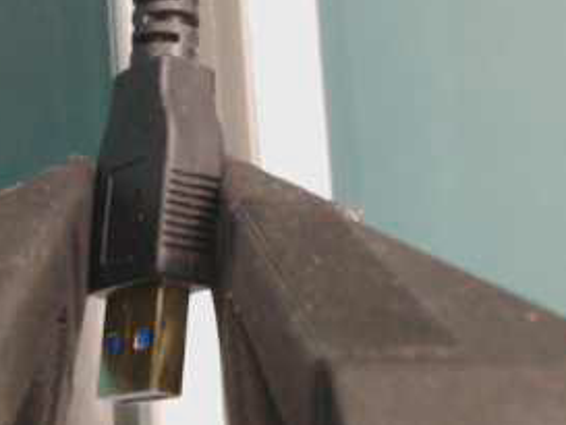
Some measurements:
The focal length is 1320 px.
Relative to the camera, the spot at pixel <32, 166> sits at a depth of 8.3 in.
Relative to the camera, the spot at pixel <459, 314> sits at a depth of 3.7 in.
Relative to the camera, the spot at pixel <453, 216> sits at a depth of 8.8 in.
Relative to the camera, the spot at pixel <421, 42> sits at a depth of 8.9 in.
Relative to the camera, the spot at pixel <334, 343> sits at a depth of 3.4 in.
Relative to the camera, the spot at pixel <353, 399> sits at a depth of 3.1 in.
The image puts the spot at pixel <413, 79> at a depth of 8.8 in.
